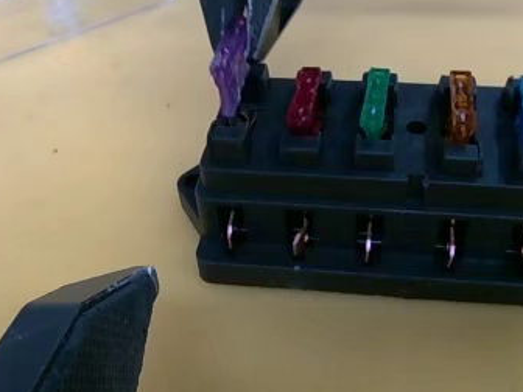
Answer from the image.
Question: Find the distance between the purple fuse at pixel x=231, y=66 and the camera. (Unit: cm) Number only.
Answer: 13

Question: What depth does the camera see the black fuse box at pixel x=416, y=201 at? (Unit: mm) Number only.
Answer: 130

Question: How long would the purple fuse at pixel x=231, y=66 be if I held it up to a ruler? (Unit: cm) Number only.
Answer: 2

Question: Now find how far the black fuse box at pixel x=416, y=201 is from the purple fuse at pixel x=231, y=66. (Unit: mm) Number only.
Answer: 48

